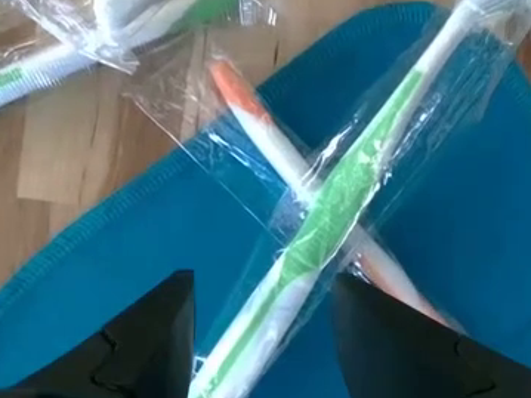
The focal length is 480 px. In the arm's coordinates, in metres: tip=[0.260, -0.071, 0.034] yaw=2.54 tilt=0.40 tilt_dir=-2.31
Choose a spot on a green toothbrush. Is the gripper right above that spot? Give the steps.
Green toothbrush: pixel (337, 215)
Where the gripper would land: (256, 294)
Error right in the image ≈ 0.019 m
Error up in the image ≈ 0.019 m
Image right, in the arm's axes = (cos(yaw), sin(yaw)) = (cos(2.54), sin(2.54)) = (-0.824, 0.566)
Image up, in the arm's axes = (-sin(yaw), cos(yaw)) = (-0.566, -0.824)
Move = error right * image right + error up * image up = 0.019 * (-0.824, 0.566) + 0.019 * (-0.566, -0.824) = (-0.026, -0.005) m
New position = tip + move = (0.260, -0.071) + (-0.026, -0.005) = (0.234, -0.076) m
Distance to move = sqrt((-0.026)^2 + (-0.005)^2) = 0.026 m
Lined up (within 0.02 m)? 0.026 >= 0.02, so no
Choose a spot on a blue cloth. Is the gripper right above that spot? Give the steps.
Blue cloth: pixel (485, 244)
Where the gripper would land: (256, 294)
Error right in the image ≈ 0.067 m
Error up in the image ≈ 0.012 m
Image right, in the arm's axes = (cos(yaw), sin(yaw)) = (cos(2.54), sin(2.54)) = (-0.824, 0.566)
Image up, in the arm's axes = (-sin(yaw), cos(yaw)) = (-0.566, -0.824)
Move = error right * image right + error up * image up = 0.067 * (-0.824, 0.566) + 0.012 * (-0.566, -0.824) = (-0.062, 0.028) m
New position = tip + move = (0.260, -0.071) + (-0.062, 0.028) = (0.198, -0.043) m
Distance to move = sqrt((-0.062)^2 + 0.028^2) = 0.068 m
Lined up (within 0.02 m)? 0.068 >= 0.02, so no
